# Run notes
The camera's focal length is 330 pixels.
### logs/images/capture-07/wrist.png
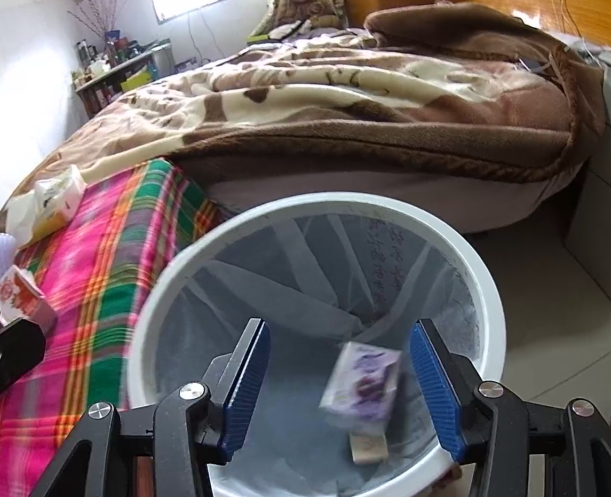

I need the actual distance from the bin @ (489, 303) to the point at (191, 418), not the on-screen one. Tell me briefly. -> About 6.3 in, straight-line.
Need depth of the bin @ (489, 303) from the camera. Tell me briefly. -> Looks like 6.4 in.
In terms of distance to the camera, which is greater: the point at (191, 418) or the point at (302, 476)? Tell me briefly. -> The point at (302, 476) sits farther back.
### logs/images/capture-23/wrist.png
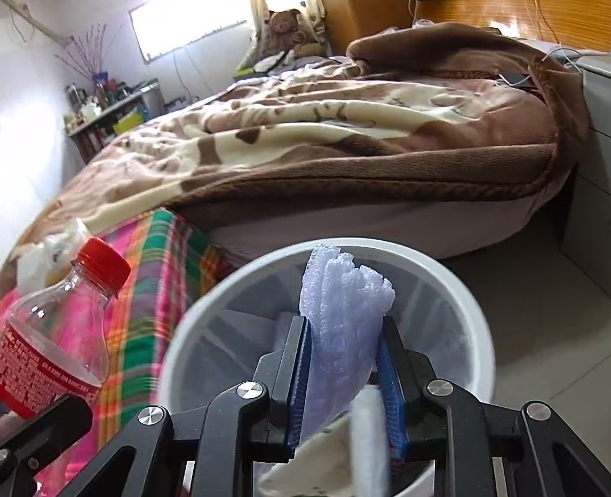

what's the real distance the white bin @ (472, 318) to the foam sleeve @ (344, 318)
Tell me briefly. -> About 5.0 in apart.
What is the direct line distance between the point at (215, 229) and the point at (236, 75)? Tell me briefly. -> I'd say 80.3 in.
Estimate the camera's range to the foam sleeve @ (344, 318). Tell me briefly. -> The camera is 4.2 in from the foam sleeve @ (344, 318).
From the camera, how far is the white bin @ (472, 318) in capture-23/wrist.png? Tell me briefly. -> It's 7.5 in away.
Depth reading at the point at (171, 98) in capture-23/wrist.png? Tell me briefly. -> Maybe 92.0 in.
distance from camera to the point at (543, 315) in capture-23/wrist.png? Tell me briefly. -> Looks like 26.0 in.
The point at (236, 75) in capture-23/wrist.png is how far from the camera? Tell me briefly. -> Close to 83.9 in.
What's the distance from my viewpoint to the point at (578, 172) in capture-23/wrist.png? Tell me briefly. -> I'd estimate 23.3 in.
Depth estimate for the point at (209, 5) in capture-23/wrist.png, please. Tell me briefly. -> About 78.7 in.
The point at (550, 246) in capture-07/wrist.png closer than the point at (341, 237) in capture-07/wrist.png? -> no
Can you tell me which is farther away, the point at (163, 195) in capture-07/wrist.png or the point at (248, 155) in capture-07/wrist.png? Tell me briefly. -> The point at (248, 155) in capture-07/wrist.png is further away.
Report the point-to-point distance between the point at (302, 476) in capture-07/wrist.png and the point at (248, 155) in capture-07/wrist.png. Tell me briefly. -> Estimated: 16.8 in.
